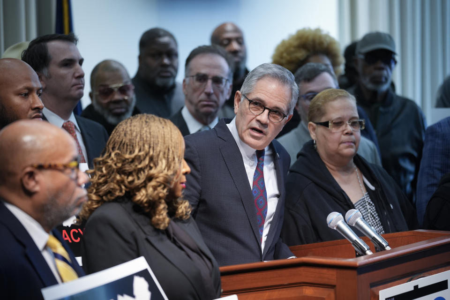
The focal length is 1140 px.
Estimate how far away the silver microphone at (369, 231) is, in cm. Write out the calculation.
Edge pixels: (348, 210), (385, 250)
True size across the line of sight ≈ 23.1 cm
Apparent size = √((385 - 348)² + (250 - 210)²) = 54 px
Depth = focal length · true size / apparent size = 1140 · 23.1 / 54 = 487.7 cm
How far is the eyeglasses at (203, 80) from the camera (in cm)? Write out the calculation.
Edge pixels: (186, 77), (227, 79)
True size across the line of sight ≈ 27.1 cm
Apparent size = √((227 - 186)² + (79 - 77)²) = 41 px
Depth = focal length · true size / apparent size = 1140 · 27.1 / 41 = 753.5 cm
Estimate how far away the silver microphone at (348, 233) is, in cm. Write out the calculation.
Edge pixels: (329, 213), (364, 255)
True size across the line of sight ≈ 22.1 cm
Apparent size = √((364 - 329)² + (255 - 213)²) = 55 px
Depth = focal length · true size / apparent size = 1140 · 22.1 / 55 = 458.1 cm
